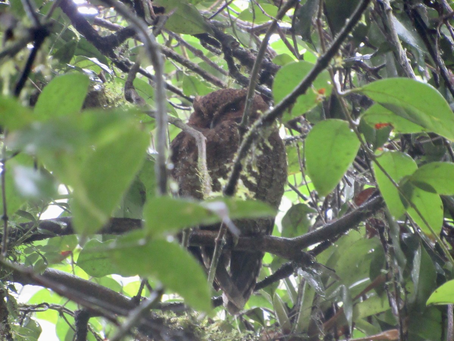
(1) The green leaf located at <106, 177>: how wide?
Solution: 0.044 metres.
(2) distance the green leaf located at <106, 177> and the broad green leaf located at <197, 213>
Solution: 0.072 metres.
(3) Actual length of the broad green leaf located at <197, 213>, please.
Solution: 0.096 metres.
